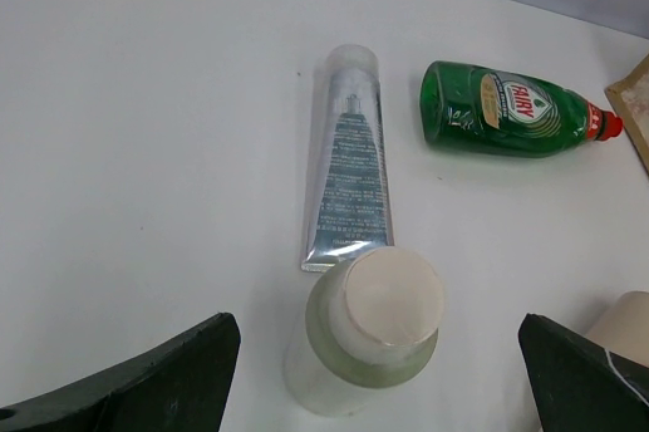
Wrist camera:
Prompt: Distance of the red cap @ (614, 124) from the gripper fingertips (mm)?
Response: about 433 mm

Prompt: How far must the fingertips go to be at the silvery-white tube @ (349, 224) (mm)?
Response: about 240 mm

